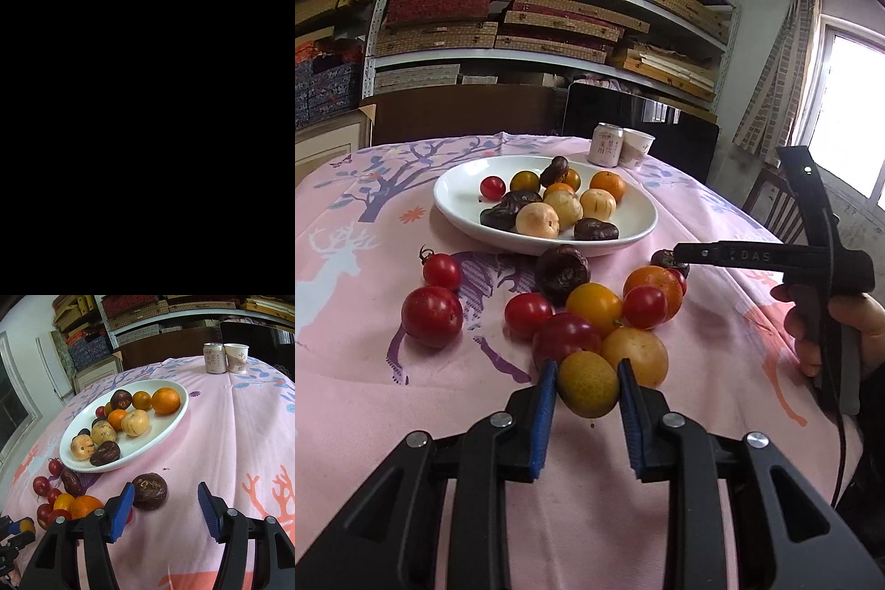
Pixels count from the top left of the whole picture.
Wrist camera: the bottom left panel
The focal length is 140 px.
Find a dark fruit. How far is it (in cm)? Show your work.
Position in the image: (149, 491)
Edges: (149, 472), (151, 511)
Apparent span = sqrt((151 - 149)^2 + (511 - 472)^2) = 39 px
True span: about 4.0 cm
Distance = focal length * true span / apparent span = 140 * 4.0 / 39 = 14.4 cm
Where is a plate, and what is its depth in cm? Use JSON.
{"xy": [165, 431], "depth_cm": 16.0}
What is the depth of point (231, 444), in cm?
16.3
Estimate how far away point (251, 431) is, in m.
0.167
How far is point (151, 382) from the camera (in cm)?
30.0
